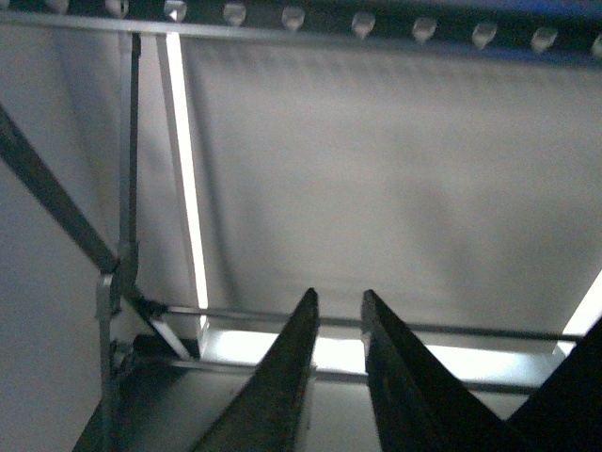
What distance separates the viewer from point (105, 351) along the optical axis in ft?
2.716

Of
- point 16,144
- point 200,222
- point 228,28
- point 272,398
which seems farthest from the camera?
point 200,222

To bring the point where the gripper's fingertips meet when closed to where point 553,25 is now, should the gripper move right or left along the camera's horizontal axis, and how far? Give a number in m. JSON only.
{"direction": "right", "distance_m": 0.221}

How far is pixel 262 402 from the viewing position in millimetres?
62

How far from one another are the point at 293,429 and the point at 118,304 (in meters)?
0.884

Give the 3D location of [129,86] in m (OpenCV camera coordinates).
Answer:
(-0.349, -0.296, 0.761)

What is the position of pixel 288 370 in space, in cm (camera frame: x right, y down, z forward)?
(-0.2, 2.5, 6.8)

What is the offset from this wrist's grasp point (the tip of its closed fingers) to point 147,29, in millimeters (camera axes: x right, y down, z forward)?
(-153, -211, 249)

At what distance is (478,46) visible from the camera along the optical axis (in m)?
0.350

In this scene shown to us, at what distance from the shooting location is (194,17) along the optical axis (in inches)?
13.51

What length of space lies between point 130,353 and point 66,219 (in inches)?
14.86

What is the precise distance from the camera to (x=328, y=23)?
34.0 centimetres

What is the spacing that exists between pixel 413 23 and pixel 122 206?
0.697 m

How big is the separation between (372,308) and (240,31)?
33.4cm

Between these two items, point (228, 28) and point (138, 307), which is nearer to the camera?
point (228, 28)

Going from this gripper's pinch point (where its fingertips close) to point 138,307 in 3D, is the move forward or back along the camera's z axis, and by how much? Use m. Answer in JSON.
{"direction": "forward", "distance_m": 0.840}

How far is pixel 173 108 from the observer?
3.120 ft

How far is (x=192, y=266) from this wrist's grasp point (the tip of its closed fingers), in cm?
121.3

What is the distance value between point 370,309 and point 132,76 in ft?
2.714

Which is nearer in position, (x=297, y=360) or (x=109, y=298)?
(x=297, y=360)

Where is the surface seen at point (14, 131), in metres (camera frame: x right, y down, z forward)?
(-0.381, -0.133, 0.495)

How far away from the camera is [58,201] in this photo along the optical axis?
603 millimetres

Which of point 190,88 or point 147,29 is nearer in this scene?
point 147,29

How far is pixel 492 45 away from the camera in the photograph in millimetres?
350

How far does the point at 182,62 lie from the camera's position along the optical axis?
923mm

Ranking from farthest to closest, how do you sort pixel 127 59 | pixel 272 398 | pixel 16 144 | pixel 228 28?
1. pixel 127 59
2. pixel 16 144
3. pixel 228 28
4. pixel 272 398

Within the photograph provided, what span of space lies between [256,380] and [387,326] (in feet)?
0.102
